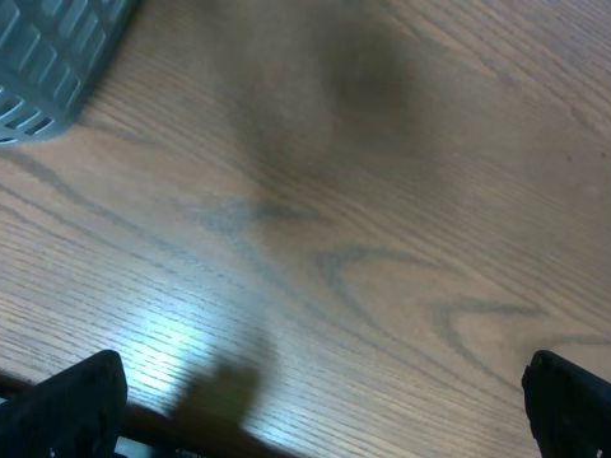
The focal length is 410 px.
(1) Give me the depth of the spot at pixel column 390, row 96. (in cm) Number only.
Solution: 36
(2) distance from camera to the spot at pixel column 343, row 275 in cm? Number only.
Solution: 34
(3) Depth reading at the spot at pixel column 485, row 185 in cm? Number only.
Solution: 36
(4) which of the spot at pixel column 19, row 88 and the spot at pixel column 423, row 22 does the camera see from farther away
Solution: spot at pixel column 423, row 22
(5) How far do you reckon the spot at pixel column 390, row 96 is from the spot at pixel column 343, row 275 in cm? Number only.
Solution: 16
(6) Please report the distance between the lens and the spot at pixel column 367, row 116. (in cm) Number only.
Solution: 35
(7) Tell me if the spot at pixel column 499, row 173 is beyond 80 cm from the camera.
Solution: no
